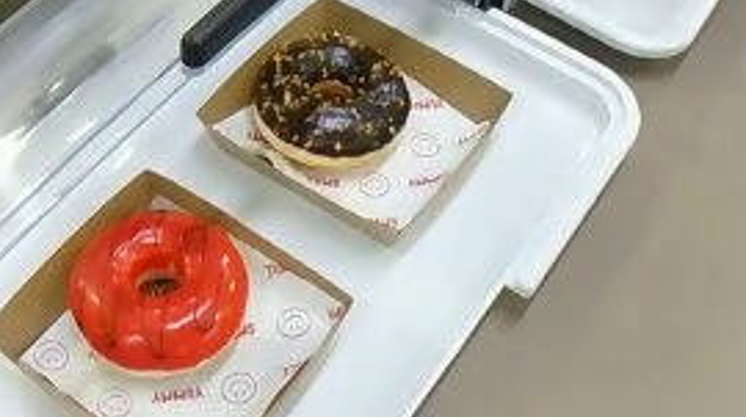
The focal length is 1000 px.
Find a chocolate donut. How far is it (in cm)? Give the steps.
Pixel: (332, 103)
Edge pixels: (264, 69), (397, 136)
Apparent span = √((397 − 264)² + (136 − 69)²) = 149 px
True span ≈ 8.8 cm
Distance from the camera = focal length × true span / apparent span = 1000 × 8.8 / 149 = 59.1 cm
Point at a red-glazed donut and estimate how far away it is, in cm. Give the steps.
Pixel: (158, 283)
Edge pixels: (70, 291), (247, 291)
Apparent span = 247 − 70 = 177 px
True span ≈ 9.1 cm
Distance from the camera = focal length × true span / apparent span = 1000 × 9.1 / 177 = 51.4 cm
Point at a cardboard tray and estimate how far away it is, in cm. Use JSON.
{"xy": [473, 95], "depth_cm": 60.7}
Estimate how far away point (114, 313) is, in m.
0.476
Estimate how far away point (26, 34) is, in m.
0.414
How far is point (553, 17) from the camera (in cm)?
67.8
